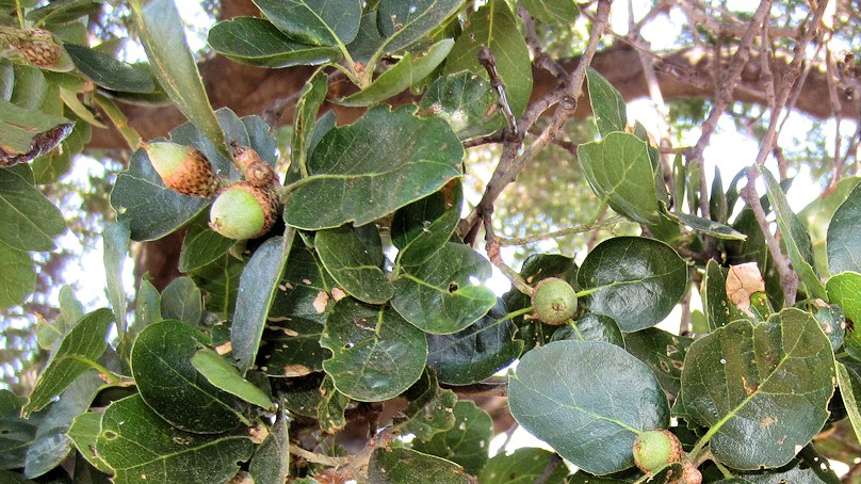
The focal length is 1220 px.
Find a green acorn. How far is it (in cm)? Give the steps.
Location: (183, 168)
Edges: (145, 144), (216, 191)
Apparent span = √((216 − 145)² + (191 − 144)²) = 85 px
Physical span ≈ 2.3 cm
Distance from the camera = focal length × physical span / apparent span = 1220 × 2.3 / 85 = 33.0 cm
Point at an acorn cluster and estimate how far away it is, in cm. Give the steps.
Location: (230, 199)
Edges: (145, 146), (276, 216)
Apparent span = √((276 − 145)² + (216 − 146)²) = 149 px
Physical span ≈ 3.9 cm
Distance from the camera = focal length × physical span / apparent span = 1220 × 3.9 / 149 = 31.9 cm
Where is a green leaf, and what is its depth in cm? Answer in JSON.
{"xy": [168, 45], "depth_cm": 29.8}
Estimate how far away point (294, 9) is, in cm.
33.8
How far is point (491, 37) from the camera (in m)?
0.411
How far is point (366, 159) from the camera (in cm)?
31.6
